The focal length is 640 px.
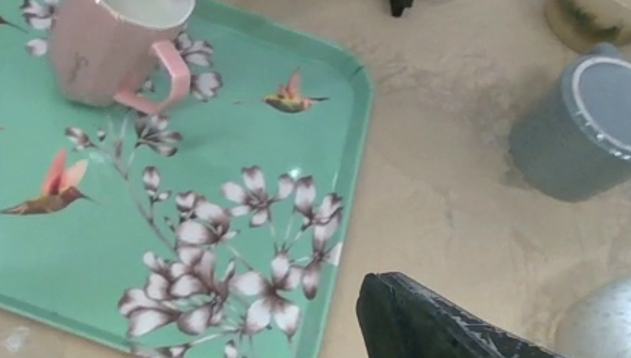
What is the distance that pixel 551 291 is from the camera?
1.776 ft

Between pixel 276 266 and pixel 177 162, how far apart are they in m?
0.108

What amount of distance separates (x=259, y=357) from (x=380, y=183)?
18.1 centimetres

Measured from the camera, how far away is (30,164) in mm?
436

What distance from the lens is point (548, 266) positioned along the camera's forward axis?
552 millimetres

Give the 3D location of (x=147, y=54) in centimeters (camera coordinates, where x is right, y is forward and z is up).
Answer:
(-11.0, 40.6, 8.1)

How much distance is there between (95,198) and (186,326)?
11.2 cm

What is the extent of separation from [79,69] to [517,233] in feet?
1.224

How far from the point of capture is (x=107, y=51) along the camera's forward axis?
15.71 inches

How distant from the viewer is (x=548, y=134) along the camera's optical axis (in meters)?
0.552

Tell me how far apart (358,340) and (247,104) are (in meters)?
0.204

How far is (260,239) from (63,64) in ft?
0.621

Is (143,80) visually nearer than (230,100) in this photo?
Yes

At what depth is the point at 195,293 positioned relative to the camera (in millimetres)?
435

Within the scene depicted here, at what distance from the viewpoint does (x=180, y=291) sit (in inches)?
17.01

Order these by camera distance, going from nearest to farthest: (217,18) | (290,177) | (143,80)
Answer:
(143,80) < (290,177) < (217,18)

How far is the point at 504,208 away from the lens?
56.5 cm

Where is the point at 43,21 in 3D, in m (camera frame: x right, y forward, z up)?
(-0.223, 0.495, 0.129)

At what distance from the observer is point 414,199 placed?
53.9 cm

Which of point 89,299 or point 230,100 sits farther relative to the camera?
point 230,100

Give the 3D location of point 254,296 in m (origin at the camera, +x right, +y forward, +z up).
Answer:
(-0.044, 0.449, -0.083)

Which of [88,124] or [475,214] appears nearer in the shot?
[88,124]

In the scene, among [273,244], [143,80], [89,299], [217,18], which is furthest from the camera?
[217,18]
